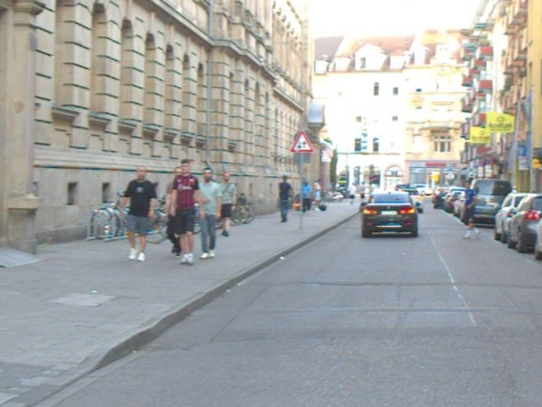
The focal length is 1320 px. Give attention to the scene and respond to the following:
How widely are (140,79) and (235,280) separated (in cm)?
1750

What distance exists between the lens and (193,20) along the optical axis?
4741 cm

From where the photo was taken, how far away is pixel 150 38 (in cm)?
4049

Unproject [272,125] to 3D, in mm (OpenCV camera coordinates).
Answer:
(104, -4368, 77458)

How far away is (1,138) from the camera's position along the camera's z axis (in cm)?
2263

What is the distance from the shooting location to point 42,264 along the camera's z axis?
21.3 metres

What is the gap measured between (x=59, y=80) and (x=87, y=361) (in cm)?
1946

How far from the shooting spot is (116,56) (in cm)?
3495

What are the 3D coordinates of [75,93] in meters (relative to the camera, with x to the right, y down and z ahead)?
(-4.56, -2.43, 30.75)

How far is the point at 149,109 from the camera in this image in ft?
133

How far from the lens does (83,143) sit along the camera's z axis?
104ft

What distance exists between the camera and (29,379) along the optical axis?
10.8m

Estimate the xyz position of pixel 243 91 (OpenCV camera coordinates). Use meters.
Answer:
(-1.18, -4.48, 55.28)

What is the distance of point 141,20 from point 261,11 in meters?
25.9

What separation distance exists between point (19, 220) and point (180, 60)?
22.6 meters

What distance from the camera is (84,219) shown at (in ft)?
100
